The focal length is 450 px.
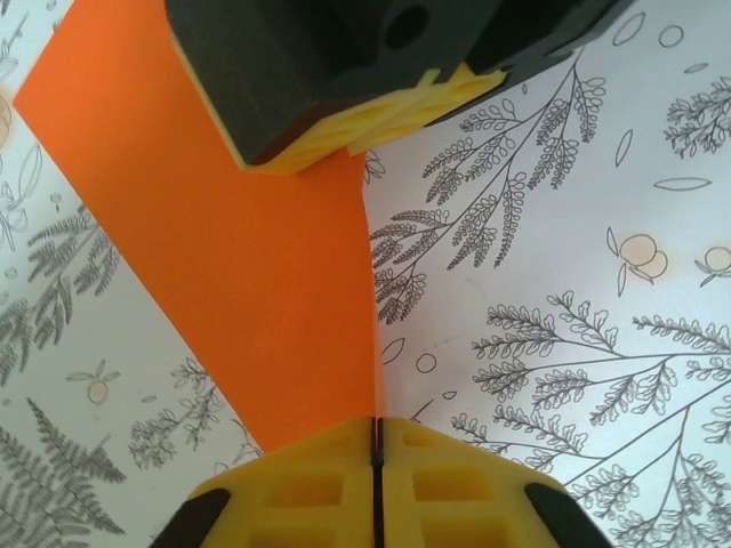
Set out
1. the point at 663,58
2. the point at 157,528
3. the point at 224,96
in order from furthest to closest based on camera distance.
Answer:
the point at 157,528
the point at 663,58
the point at 224,96

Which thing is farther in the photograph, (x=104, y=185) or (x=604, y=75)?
(x=104, y=185)

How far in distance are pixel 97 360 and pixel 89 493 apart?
4.9 cm

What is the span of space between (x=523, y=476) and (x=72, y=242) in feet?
0.560

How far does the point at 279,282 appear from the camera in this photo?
145mm

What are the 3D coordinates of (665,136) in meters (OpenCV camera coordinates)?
(0.084, -0.039, 0.125)

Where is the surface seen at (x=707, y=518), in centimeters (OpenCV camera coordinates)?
(9.3, 6.7, 12.2)

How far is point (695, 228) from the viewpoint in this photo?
4.85 inches

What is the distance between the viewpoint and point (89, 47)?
0.518 ft

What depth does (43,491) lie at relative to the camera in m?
0.165

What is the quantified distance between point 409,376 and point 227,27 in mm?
105

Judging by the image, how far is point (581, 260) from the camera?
0.423 feet

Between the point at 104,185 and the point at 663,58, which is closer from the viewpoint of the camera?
the point at 663,58

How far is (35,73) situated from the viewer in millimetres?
165

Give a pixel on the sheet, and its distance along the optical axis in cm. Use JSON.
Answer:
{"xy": [251, 285], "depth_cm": 14.6}

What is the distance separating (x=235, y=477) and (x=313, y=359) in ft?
0.251

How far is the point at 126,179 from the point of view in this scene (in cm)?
15.6

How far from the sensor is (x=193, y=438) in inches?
6.02
